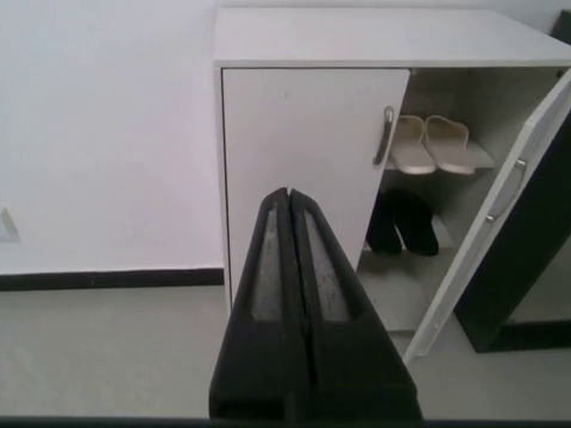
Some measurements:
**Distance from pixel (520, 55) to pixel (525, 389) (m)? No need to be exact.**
0.84 metres

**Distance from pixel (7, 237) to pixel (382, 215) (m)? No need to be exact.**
0.90 metres

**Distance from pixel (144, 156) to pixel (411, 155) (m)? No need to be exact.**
0.54 metres

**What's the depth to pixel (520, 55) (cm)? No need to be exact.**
52 centimetres

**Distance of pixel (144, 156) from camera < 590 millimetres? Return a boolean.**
False

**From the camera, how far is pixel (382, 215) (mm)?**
867 millimetres

